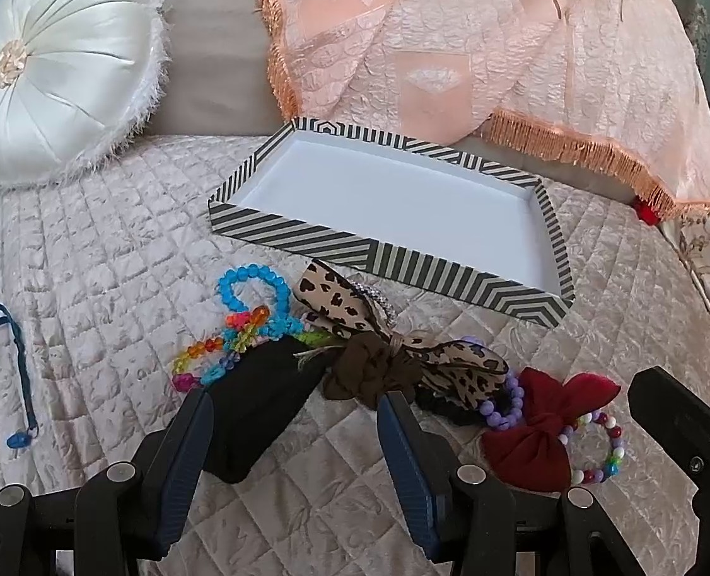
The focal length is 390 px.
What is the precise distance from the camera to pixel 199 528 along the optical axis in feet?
0.553

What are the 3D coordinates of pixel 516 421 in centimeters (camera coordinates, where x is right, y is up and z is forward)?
(11.0, -8.6, 23.4)

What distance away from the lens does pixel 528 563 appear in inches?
6.83

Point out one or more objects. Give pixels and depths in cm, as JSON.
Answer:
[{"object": "black pouch", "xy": [258, 400], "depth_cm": 19.7}, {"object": "brown scrunchie", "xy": [371, 368], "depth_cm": 23.5}]

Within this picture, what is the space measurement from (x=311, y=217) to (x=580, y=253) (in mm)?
318

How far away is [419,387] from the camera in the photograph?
24.6cm

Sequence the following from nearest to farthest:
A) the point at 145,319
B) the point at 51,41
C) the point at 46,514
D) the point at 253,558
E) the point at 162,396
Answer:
the point at 46,514
the point at 253,558
the point at 162,396
the point at 145,319
the point at 51,41

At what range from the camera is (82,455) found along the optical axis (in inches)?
7.00

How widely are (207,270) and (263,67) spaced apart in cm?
35.2

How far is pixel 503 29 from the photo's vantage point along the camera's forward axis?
0.416 m

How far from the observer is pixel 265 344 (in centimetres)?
23.1

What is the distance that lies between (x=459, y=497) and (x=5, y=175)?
23.38 inches

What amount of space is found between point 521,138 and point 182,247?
472 millimetres

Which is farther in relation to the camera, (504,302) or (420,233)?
(420,233)

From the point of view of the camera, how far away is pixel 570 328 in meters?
0.322

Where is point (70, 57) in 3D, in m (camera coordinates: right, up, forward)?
(-0.332, 0.297, 0.321)

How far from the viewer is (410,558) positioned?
0.572 ft

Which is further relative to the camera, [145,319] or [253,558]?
[145,319]
